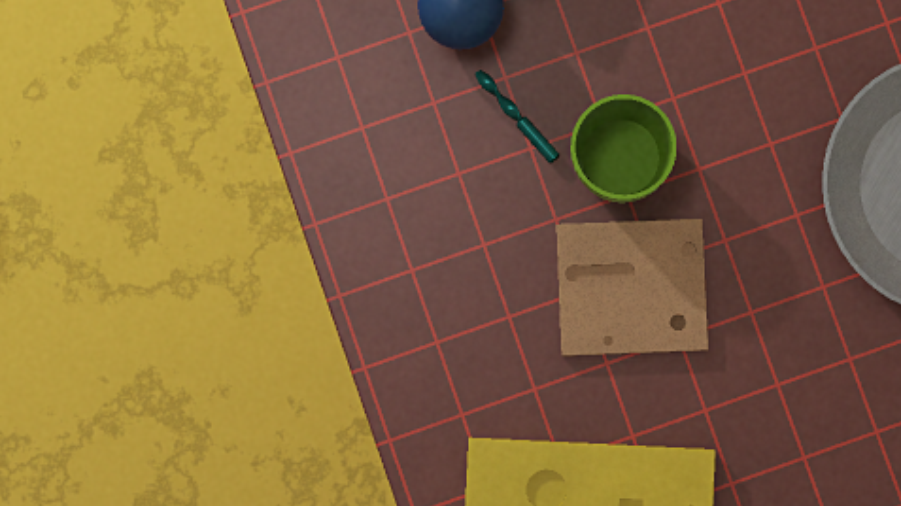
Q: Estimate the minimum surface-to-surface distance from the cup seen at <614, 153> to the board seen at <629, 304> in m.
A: ~0.016 m.
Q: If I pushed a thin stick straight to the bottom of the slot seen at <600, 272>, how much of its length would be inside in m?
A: ~0.005 m.
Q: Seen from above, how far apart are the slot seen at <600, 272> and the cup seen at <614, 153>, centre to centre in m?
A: ~0.093 m.
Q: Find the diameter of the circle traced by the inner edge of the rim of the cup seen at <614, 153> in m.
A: ~0.073 m.
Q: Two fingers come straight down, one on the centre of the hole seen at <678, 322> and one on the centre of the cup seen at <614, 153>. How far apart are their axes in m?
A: ~0.138 m.
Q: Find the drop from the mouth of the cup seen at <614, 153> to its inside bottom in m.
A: ~0.057 m.
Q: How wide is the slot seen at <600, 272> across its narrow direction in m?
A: ~0.013 m.
